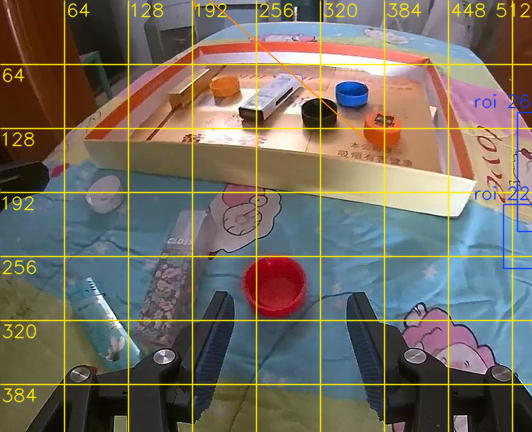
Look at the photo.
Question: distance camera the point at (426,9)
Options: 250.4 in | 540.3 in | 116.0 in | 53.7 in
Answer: 53.7 in

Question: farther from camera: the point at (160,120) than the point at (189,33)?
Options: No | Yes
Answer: No

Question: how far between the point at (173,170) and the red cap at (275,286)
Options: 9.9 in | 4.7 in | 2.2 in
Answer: 4.7 in

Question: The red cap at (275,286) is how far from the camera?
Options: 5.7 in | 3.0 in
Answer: 5.7 in

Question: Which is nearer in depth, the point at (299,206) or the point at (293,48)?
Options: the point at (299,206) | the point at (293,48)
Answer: the point at (299,206)

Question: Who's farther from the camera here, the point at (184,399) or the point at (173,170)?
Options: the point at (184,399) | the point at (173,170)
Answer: the point at (173,170)

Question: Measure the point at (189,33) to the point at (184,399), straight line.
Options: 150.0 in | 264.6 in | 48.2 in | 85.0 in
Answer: 85.0 in

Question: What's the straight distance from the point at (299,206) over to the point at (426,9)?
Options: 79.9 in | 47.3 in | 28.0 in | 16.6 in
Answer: 79.9 in

